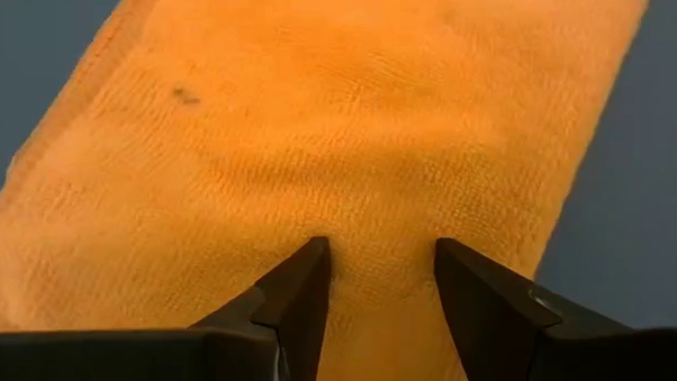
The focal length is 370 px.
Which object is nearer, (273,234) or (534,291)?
(534,291)

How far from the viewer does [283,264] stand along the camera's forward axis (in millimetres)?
86

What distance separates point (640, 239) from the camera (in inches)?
4.55

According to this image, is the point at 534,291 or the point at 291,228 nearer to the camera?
the point at 534,291

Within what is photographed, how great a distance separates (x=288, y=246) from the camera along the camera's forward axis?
11.4 cm

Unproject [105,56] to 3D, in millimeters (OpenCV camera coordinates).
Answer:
(-80, -46, 127)

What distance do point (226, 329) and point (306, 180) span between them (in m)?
0.065

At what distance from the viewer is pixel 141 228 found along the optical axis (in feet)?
0.379

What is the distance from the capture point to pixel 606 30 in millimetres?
122

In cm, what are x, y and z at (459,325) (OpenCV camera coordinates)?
(2.9, 3.3, 8.7)

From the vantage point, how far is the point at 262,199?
116mm

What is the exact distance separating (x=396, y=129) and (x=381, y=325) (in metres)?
0.062

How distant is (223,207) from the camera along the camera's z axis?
116 mm

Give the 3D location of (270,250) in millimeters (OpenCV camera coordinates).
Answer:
(-21, 19, 114)

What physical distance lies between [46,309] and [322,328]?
87 millimetres

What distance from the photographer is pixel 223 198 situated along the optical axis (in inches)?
4.58

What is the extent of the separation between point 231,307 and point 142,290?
6.3 cm

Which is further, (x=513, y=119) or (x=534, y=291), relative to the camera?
(x=513, y=119)

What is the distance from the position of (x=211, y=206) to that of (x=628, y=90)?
0.482ft

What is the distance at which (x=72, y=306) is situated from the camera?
0.369 ft
